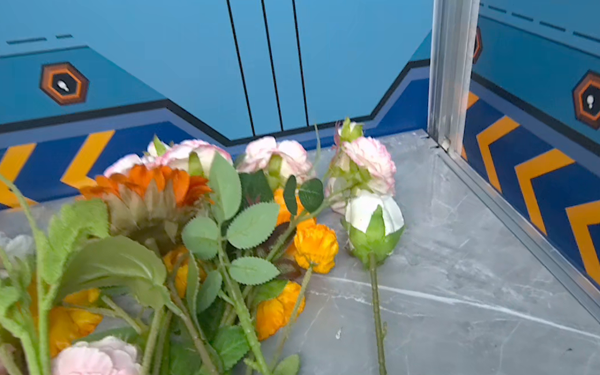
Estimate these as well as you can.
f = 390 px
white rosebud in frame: true
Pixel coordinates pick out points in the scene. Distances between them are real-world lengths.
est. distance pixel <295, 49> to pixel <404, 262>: 28.5 cm
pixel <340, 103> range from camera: 52.6 cm
